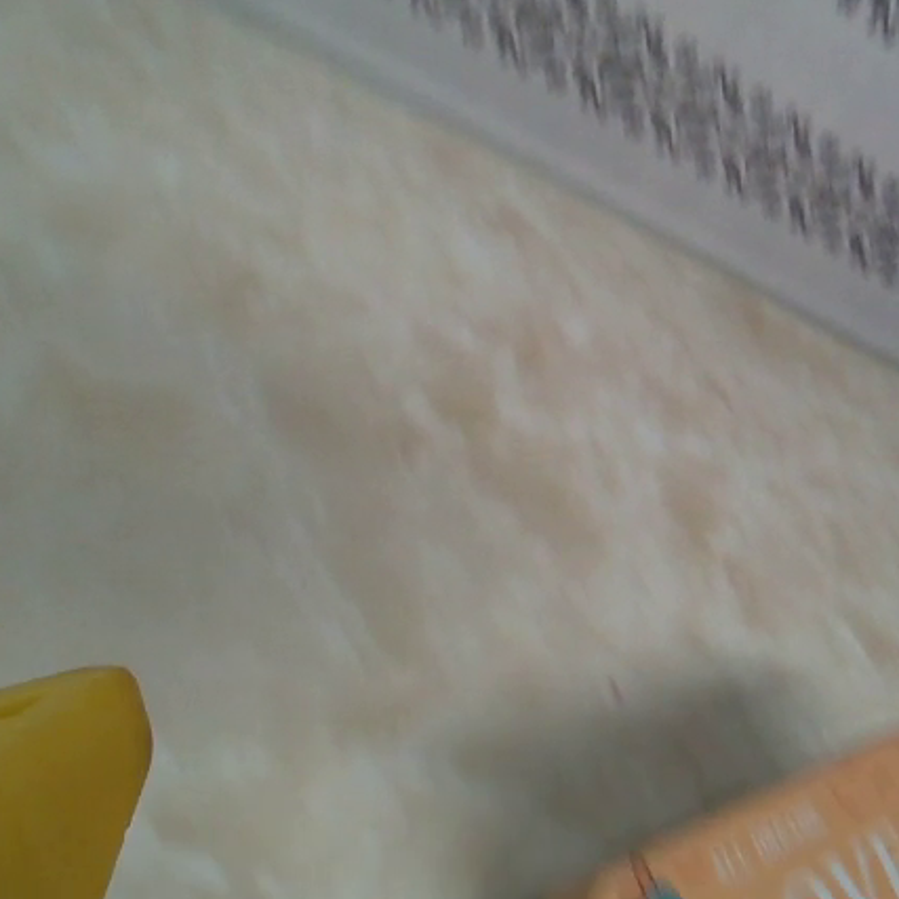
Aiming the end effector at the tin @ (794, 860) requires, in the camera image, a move down.
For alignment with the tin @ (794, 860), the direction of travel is right.
